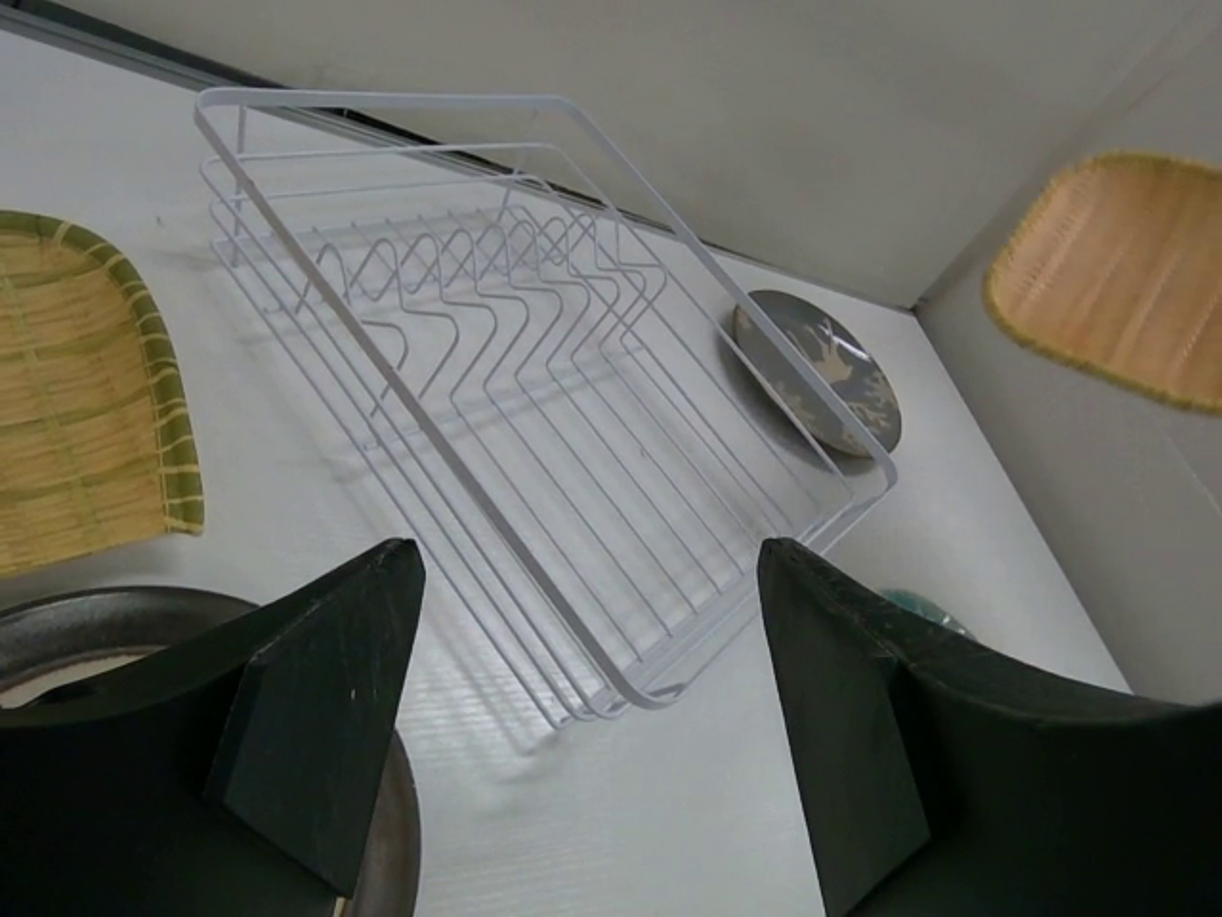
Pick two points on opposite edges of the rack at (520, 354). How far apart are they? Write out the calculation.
Real size ≈ 45.4 cm
Opposite edges: (271, 90), (744, 623)
Size in the image = √((744 - 271)² + (623 - 90)²) = 713 px
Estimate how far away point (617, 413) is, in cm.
59.2
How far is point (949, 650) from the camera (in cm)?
8.7
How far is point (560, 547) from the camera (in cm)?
48.9
